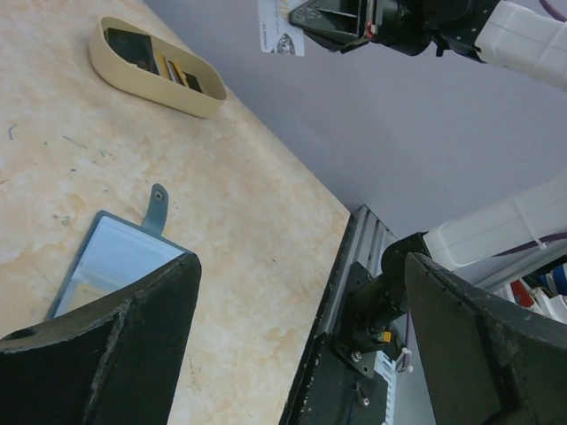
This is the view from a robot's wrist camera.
<question>Which is at a greater distance from the camera, pixel x=431, y=100 or pixel x=11, y=219?</question>
<answer>pixel x=431, y=100</answer>
<question>Order pixel x=535, y=234 and pixel x=528, y=157 by distance to the camera: which is closest?</question>
<answer>pixel x=535, y=234</answer>
<question>What's the distance from my viewpoint to pixel x=134, y=368 (millimetres)?</question>
<answer>around 93 millimeters</answer>
<question>What is the true 3D distance from pixel x=483, y=156 to pixel x=11, y=219 (millimetres)?</question>
<answer>around 717 millimeters</answer>
<question>Find the depth of pixel x=483, y=156. Measure in millimetres.</question>
<answer>around 700 millimeters</answer>
<question>Give me the range from the camera to pixel x=287, y=250. Measure in millimetres.</question>
<answer>around 535 millimeters</answer>
